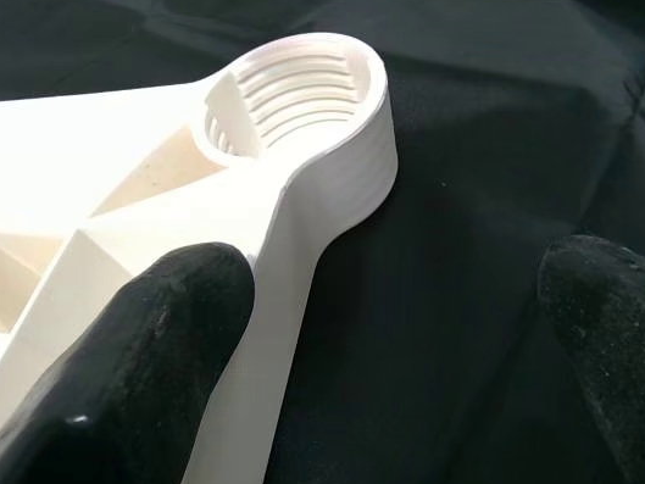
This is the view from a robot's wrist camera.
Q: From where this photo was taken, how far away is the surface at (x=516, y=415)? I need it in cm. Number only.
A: 12.4
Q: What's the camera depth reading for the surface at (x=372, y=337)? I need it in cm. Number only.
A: 14.8
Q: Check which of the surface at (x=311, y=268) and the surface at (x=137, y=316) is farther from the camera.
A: surface at (x=311, y=268)
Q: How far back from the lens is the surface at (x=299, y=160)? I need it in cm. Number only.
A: 13.1
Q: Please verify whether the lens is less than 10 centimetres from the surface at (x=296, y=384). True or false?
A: false
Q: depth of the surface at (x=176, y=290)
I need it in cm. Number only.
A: 7.6
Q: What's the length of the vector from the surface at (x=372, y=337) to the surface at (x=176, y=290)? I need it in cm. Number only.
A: 8.3
